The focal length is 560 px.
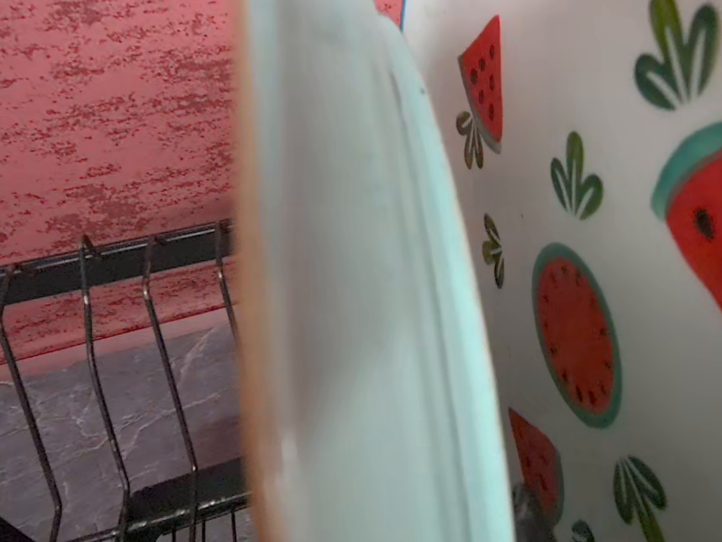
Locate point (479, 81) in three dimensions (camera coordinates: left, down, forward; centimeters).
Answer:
(-3.5, -5.2, 15.8)

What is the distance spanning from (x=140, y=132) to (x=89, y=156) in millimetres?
39

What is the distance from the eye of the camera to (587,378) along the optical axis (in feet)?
0.473

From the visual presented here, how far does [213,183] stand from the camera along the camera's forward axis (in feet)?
1.501

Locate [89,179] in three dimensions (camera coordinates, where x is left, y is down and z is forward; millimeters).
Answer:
(187, -64, 440)

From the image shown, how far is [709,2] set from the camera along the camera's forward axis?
0.230 feet

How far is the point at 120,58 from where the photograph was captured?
377 millimetres

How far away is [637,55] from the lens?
91 mm

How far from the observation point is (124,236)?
1.582ft

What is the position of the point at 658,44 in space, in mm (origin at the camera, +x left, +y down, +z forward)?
(-50, -35, 84)

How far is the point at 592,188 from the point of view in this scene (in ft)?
0.392

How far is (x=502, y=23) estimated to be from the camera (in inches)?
5.35

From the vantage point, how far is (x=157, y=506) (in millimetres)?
367
